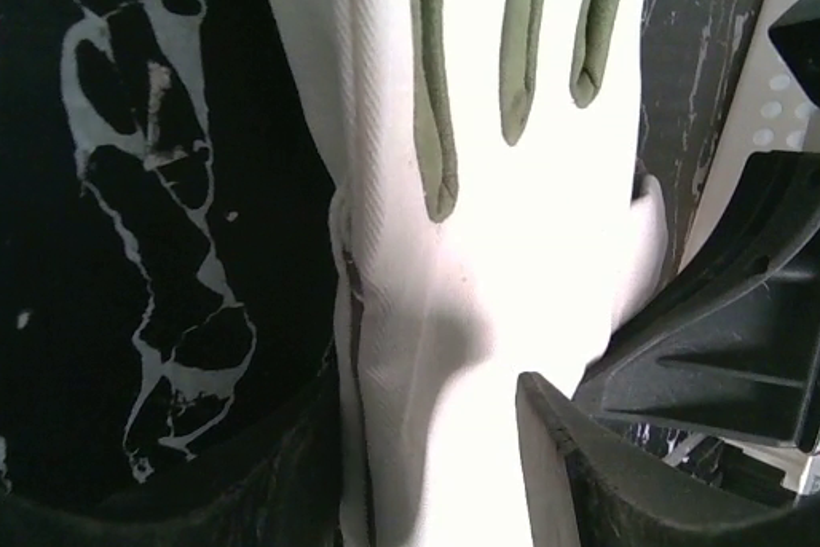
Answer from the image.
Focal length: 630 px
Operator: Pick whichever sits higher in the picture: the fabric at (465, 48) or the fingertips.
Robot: The fabric at (465, 48)
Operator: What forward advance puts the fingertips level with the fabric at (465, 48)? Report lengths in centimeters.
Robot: 3.0 cm
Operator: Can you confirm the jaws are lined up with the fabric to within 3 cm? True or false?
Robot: False
